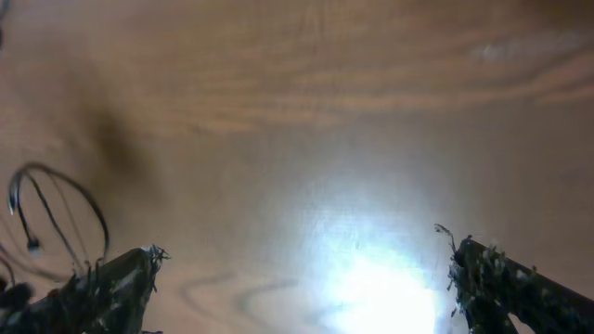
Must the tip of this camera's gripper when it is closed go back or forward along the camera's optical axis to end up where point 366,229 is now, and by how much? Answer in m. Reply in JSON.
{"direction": "forward", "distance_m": 0.210}

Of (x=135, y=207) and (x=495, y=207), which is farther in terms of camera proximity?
(x=135, y=207)

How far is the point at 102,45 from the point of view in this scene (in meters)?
0.405

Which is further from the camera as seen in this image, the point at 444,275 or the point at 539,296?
the point at 444,275

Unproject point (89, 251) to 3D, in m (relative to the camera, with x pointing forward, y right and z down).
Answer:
(0.488, -0.335, 0.141)

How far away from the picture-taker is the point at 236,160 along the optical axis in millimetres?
351

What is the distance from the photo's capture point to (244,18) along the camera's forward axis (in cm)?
31.9

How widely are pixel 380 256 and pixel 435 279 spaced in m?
0.054

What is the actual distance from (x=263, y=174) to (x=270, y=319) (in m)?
0.182

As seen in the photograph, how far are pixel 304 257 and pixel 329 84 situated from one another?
188 mm

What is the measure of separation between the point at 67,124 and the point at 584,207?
626 mm

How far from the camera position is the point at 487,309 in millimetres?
78

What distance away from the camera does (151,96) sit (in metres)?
0.385

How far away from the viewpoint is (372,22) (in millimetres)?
271

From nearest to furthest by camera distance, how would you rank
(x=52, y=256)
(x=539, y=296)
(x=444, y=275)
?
(x=539, y=296), (x=444, y=275), (x=52, y=256)

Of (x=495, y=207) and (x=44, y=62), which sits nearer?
(x=495, y=207)

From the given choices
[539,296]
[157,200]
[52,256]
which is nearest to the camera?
[539,296]

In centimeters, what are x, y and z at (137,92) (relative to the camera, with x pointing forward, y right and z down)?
(39.3, -20.5, -9.6)

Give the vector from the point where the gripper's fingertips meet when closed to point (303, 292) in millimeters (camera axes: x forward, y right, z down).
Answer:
(250, 10, 111)

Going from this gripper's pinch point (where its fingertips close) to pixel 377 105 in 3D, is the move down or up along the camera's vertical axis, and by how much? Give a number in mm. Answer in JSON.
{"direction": "up", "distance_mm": 91}

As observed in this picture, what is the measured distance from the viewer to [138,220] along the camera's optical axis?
1.414 feet

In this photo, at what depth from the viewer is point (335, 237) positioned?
0.319 m

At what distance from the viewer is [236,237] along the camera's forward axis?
36.9 centimetres

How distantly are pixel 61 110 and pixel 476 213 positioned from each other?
0.568 m

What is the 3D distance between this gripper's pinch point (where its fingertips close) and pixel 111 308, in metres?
0.050

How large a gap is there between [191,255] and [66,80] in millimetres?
322

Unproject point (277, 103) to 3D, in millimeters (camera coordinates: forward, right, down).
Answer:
(320, -18, -66)
